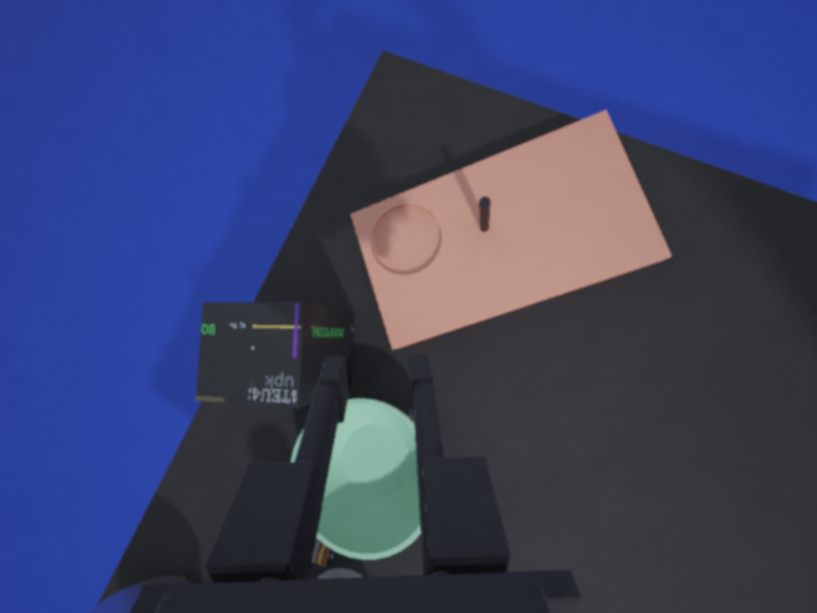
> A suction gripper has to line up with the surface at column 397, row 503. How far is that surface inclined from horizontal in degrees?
about 41°
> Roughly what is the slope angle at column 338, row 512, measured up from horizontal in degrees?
about 56°
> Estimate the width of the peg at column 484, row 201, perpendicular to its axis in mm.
about 6mm
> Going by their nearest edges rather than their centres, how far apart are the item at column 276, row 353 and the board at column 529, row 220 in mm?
about 22mm
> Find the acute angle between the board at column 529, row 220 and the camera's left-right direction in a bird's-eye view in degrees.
about 18°
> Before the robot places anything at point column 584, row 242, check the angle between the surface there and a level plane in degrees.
about 0°
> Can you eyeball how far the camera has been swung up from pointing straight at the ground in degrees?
about 13°
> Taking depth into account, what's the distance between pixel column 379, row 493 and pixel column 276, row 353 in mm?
about 127mm
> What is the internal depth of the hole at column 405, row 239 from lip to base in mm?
about 4mm
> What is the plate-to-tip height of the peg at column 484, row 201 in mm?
about 45mm
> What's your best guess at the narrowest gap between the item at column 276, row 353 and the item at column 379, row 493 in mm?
about 5mm
